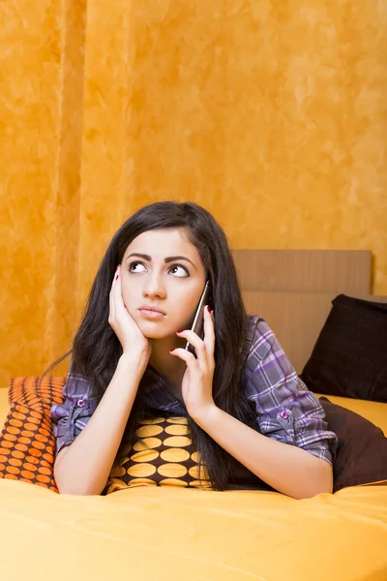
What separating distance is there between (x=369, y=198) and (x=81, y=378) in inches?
96.6

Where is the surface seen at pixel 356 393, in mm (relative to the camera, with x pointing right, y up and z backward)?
(672, -425, -3031)

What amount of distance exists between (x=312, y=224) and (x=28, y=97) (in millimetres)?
1753

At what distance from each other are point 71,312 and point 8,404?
237 centimetres

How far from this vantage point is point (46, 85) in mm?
4227

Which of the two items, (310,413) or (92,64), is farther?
(92,64)

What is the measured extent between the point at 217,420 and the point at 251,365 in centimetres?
19

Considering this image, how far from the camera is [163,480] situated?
1.49 meters

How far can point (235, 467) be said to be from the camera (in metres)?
1.51

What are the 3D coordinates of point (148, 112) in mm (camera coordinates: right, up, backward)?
(-275, 1086, -4500)

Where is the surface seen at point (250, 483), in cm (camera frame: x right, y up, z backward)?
(12, -40, -151)

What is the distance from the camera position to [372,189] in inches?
145

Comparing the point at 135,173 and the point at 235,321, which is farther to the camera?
the point at 135,173

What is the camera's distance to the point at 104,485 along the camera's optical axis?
1443mm

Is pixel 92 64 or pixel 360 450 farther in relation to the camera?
pixel 92 64

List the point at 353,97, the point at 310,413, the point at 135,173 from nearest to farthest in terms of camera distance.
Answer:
the point at 310,413 < the point at 353,97 < the point at 135,173

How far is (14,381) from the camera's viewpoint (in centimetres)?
223

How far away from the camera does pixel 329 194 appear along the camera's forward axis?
3.81 metres

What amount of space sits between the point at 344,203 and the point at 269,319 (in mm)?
706

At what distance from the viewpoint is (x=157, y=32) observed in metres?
4.48

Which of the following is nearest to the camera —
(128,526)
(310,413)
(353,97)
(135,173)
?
(128,526)

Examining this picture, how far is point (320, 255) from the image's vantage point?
3756 millimetres

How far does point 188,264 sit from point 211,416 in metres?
0.32
